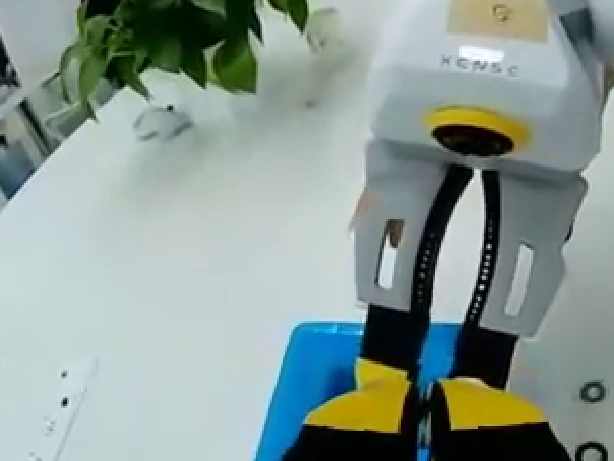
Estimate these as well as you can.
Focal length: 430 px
Looking through the camera, the potted plant @ (192, 5) is about 45.2 cm away.
The scene depth at the surface at (344, 315) is 31.8 cm.
The estimated depth of the surface at (592, 370) from the camera is 21.2 cm.
In this image, the depth of the surface at (110, 171) is roughly 67.9 cm.
In this photo, of the surface at (194, 415) and the surface at (470, 423), the more distant one is the surface at (194, 415).
Comparing the surface at (234, 116) and the surface at (320, 124), the smaller distance from the camera belongs to the surface at (320, 124).
